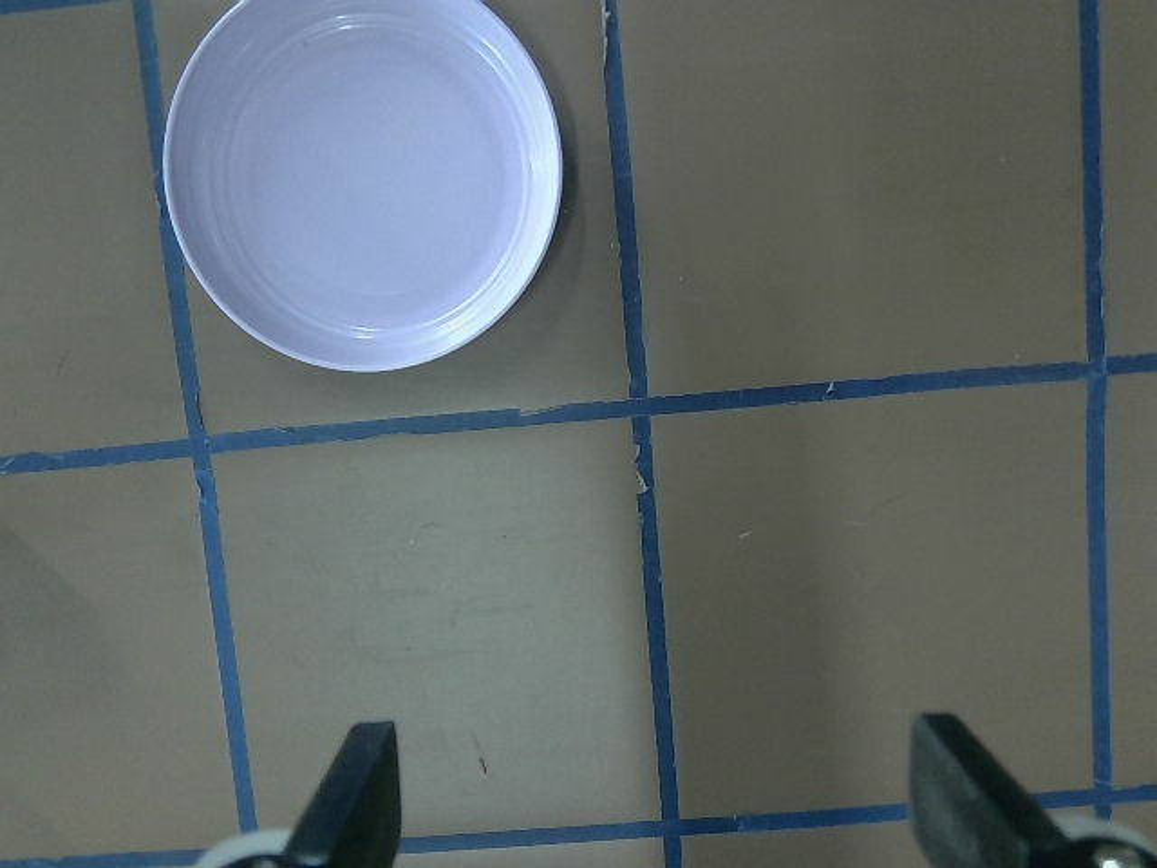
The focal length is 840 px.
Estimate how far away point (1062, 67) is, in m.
0.43
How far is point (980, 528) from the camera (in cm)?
45.3
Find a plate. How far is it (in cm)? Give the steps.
Location: (364, 154)
Opposite edges: (165, 185), (561, 185)
Apparent span = 561 - 165 = 396 px
True span ~ 20.1 cm
Distance = focal length * true span / apparent span = 840 * 20.1 / 396 = 42.6 cm
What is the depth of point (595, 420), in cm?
45.4
